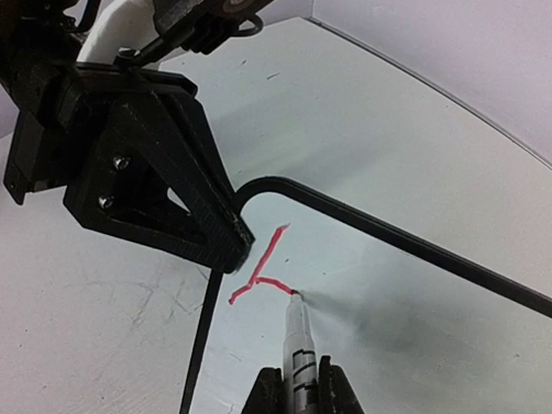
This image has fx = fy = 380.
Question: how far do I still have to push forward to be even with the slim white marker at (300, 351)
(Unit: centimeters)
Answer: 0.9 cm along the approach axis.

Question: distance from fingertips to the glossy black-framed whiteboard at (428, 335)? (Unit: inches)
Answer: 2.2 in.

